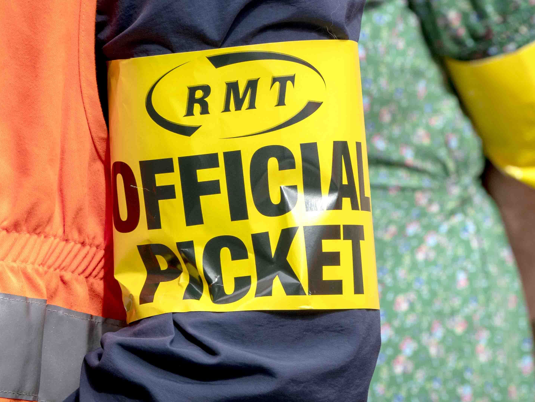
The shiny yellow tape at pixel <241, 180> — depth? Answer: Close to 38.9 centimeters.
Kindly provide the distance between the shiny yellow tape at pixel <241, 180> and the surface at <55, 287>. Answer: That's roughly 11.0 centimeters.
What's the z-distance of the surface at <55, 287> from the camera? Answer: Its depth is about 42.9 centimeters.
